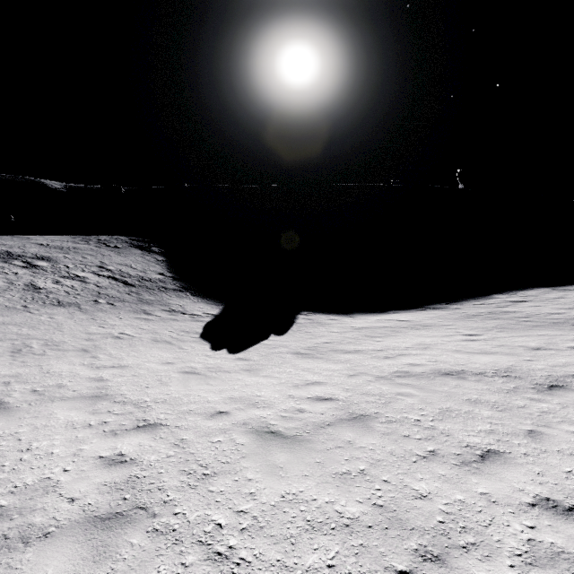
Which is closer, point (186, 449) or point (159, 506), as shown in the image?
point (159, 506)

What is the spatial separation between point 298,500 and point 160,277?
2404 centimetres

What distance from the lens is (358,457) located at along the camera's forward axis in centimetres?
448

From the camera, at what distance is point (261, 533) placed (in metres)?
3.08

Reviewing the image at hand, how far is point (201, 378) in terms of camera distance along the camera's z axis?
812 cm

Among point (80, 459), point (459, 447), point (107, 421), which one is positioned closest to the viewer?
point (80, 459)

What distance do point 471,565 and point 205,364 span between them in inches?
315

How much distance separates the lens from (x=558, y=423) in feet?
17.7

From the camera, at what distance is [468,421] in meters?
5.55

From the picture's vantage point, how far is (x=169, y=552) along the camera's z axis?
2850 millimetres

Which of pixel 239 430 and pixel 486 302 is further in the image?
pixel 486 302

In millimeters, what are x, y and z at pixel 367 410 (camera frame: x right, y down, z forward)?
(1717, 2639, 6141)

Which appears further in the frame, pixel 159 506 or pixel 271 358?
pixel 271 358

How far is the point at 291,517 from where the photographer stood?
329cm

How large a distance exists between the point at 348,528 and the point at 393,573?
22.3 inches

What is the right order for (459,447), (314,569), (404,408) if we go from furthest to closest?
(404,408), (459,447), (314,569)

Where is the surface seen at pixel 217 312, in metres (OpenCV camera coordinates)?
(-4.43, 1.63, 18.28)

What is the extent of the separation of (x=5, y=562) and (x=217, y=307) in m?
16.9

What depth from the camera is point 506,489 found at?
12.4 feet

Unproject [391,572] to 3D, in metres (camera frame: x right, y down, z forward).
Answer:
(0.98, 2.68, 2.69)

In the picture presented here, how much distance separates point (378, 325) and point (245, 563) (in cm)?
1401

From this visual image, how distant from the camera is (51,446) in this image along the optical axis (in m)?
4.58

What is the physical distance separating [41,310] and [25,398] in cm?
982
